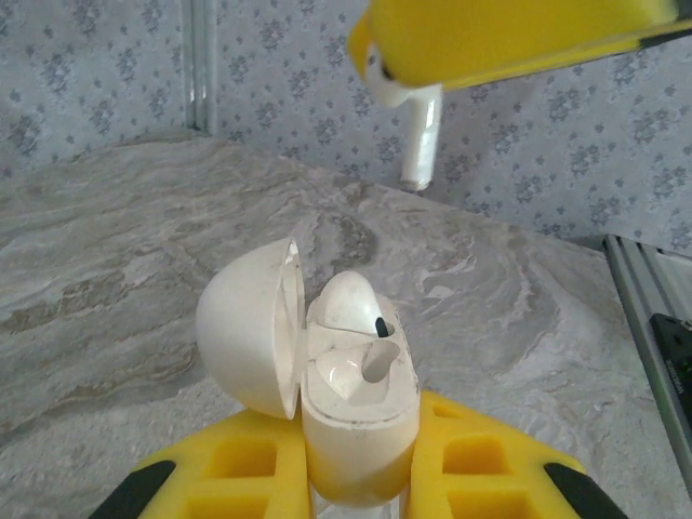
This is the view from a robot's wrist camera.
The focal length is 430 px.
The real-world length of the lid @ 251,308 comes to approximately one inch.
